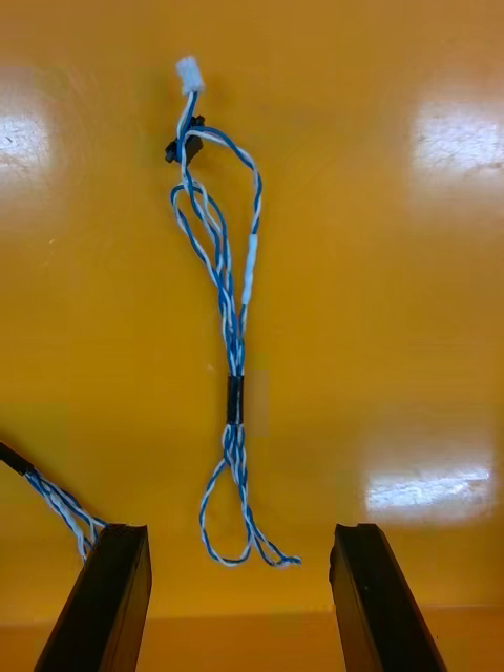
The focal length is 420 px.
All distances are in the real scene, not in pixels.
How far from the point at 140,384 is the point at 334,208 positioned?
9.0 centimetres

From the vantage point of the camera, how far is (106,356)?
14.5 centimetres

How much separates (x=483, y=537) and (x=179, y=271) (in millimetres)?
175

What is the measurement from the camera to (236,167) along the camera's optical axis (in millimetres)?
128

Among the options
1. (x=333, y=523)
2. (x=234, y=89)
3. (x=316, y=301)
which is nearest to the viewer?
(x=234, y=89)

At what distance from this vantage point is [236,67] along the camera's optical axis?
119mm

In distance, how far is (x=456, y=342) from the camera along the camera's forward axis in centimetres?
15.0

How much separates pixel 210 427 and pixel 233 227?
2.89 inches

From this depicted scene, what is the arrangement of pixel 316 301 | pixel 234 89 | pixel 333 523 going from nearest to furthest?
1. pixel 234 89
2. pixel 316 301
3. pixel 333 523

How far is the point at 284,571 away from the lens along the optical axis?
0.592 ft

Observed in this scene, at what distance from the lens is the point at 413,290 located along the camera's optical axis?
0.143 meters

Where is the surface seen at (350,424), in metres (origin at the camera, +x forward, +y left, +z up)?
(0.159, -0.041, -0.034)

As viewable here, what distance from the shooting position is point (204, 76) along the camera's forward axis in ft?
0.392

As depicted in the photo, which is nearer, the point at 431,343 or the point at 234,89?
the point at 234,89

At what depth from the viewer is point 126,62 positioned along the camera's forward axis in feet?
0.386

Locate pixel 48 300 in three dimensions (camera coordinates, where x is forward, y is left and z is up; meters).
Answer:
(0.138, 0.065, 0.012)

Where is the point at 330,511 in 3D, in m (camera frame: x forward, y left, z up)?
(0.171, -0.036, -0.073)

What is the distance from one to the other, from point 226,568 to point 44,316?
12.9 centimetres

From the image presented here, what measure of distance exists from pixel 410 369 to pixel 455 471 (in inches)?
2.09

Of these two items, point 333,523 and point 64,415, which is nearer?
point 64,415

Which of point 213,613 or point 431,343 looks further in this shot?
point 213,613

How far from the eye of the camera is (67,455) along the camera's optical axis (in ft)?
0.512
